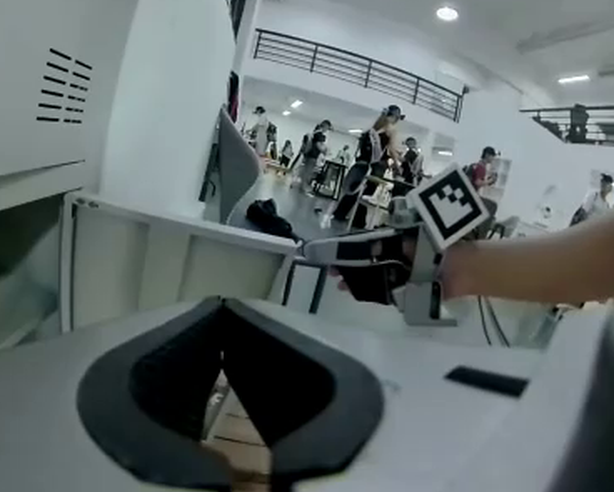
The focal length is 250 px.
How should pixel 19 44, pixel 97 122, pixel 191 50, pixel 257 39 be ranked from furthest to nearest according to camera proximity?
pixel 257 39
pixel 191 50
pixel 97 122
pixel 19 44

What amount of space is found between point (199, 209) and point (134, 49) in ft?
1.764

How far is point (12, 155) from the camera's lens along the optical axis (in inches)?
3.39

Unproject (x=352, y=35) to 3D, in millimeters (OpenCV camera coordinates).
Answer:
(1586, -5167, 5276)

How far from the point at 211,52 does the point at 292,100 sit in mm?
6230

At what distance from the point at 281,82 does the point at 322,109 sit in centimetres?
127.3

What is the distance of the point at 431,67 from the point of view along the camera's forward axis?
5.579 meters

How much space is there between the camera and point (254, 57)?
5.194m

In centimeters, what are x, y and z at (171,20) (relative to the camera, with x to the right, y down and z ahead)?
(-14.9, -27.2, 19.5)

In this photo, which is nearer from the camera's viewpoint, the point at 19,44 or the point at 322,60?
the point at 19,44

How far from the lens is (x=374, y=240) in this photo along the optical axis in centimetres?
27.9

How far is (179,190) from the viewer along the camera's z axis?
0.491m

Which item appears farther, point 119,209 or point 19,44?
point 119,209

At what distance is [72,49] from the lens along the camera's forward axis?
0.099m

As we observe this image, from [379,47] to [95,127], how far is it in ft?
24.495

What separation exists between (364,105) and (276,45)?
278.8 centimetres

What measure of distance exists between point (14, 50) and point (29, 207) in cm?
25.6

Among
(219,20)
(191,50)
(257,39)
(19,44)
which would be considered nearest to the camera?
(19,44)

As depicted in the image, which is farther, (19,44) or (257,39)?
(257,39)

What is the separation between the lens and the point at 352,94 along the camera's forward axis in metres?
5.906

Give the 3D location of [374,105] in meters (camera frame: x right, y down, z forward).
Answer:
(1.921, -3.420, 6.020)

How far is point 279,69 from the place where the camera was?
5401 mm

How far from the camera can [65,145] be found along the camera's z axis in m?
0.143
